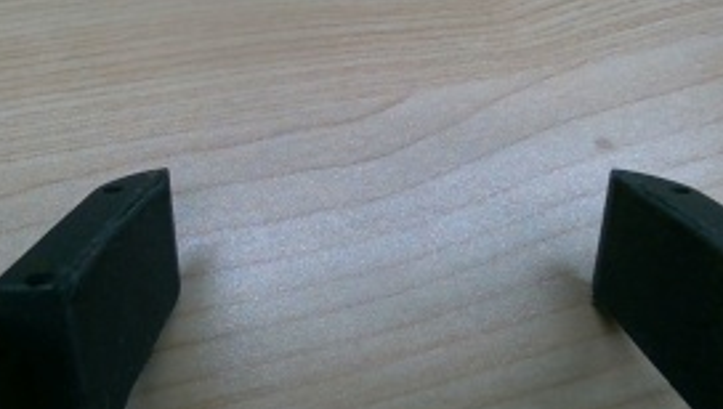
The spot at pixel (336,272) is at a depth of 111 millimeters.
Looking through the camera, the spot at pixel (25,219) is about 112 millimeters away.
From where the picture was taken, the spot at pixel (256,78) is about 128 millimeters away.
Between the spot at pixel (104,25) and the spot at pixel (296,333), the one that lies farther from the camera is the spot at pixel (104,25).
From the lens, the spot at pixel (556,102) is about 129 millimeters away.
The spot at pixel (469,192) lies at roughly 119 millimeters from the camera.
